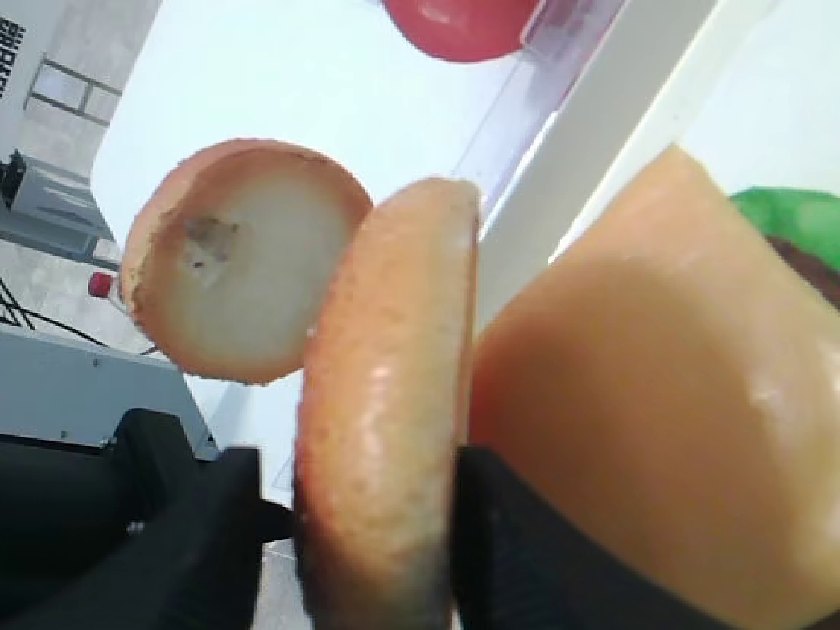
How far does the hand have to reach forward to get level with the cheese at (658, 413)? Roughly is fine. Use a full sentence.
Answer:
The axial distance from the jaws to the cheese at (658, 413) is 1 inch.
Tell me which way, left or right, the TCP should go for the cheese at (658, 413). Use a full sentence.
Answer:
The cheese at (658, 413) is positioned to the gripper's right.
